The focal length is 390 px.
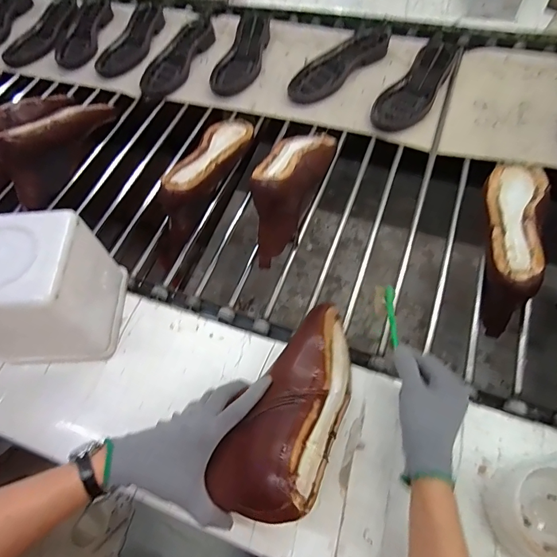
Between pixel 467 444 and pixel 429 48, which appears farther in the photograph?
pixel 429 48

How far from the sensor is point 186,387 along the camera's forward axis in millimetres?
513

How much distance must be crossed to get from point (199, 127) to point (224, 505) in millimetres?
703

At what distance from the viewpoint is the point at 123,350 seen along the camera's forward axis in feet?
1.76

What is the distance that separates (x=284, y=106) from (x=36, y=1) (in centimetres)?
94.8

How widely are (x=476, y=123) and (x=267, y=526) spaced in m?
0.78

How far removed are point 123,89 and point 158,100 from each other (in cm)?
14.0

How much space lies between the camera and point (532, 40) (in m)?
0.89

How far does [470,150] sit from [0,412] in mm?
871

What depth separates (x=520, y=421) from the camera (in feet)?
1.58

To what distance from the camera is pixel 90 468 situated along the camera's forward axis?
35.3cm

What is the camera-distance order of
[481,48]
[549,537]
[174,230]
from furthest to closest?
[481,48] → [174,230] → [549,537]

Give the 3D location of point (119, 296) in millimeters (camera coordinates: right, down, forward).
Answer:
(-235, 27, 566)

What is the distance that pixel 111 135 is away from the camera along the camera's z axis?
818 mm

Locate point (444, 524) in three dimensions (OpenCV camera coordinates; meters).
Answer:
(0.144, 0.215, 0.354)

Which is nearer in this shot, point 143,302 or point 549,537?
point 549,537

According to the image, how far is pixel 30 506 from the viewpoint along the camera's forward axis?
0.33m

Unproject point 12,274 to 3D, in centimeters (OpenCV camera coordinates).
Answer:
(-29.1, -0.4, 41.4)

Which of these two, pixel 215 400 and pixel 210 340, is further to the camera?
pixel 210 340

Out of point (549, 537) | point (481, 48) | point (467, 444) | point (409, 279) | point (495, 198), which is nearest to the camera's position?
point (549, 537)

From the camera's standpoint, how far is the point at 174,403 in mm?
503

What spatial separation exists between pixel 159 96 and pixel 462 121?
0.65 metres

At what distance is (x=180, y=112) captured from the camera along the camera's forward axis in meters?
0.85
